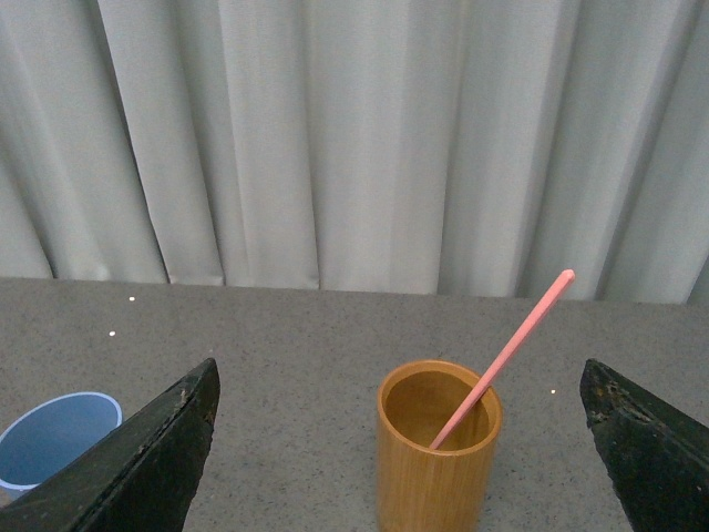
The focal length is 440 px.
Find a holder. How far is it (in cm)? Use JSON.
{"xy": [439, 488], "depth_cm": 27.2}
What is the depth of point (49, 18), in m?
0.473
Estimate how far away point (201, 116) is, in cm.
54.6
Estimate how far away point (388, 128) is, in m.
0.516
